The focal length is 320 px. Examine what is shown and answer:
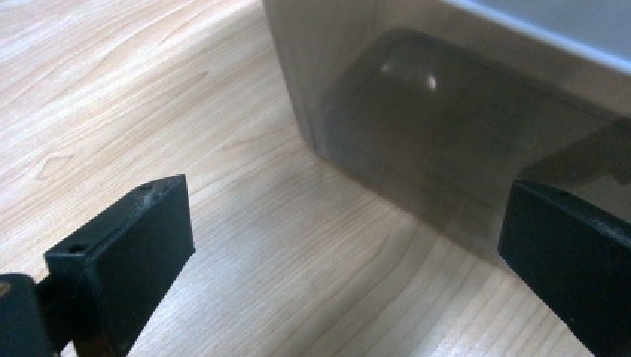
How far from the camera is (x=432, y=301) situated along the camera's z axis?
0.144 m

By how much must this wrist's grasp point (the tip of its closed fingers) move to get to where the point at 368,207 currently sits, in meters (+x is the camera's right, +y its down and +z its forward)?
(0.017, 0.007, 0.051)

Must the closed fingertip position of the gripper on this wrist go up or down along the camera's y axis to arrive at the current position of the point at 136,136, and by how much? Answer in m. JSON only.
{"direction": "up", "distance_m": 0.033}

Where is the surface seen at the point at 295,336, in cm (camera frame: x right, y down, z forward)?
(-0.9, 6.8, 13.9)

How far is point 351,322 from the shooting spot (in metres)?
0.141

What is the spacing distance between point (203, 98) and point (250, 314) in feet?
0.430

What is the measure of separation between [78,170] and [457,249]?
0.676ft

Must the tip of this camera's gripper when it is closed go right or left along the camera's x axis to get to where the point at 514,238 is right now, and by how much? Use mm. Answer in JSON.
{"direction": "right", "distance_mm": 41}

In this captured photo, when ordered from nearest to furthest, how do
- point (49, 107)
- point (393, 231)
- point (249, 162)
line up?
point (393, 231) < point (249, 162) < point (49, 107)

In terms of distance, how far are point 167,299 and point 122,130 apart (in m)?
0.107

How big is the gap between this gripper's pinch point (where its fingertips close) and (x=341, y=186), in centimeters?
5.7

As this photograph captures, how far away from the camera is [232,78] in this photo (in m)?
0.209

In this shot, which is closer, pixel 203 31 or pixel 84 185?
pixel 84 185

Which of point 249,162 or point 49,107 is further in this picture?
point 49,107

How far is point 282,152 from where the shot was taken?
0.181 metres

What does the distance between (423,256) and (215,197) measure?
0.357 feet

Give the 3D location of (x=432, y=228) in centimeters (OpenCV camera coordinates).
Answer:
(5.7, 2.4, 15.9)

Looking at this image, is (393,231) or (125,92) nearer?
(393,231)

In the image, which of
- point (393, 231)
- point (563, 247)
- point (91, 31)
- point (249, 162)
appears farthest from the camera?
point (91, 31)

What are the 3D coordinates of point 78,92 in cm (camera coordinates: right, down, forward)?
(-15.3, -5.5, 20.6)

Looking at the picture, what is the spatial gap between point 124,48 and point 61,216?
12.5 centimetres

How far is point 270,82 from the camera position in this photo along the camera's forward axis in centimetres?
20.6

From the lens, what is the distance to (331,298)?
0.477ft

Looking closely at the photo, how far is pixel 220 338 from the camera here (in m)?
0.139

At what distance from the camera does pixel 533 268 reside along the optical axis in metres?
0.078

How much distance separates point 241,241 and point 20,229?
0.379 feet

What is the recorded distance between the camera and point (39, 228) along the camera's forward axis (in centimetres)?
16.4
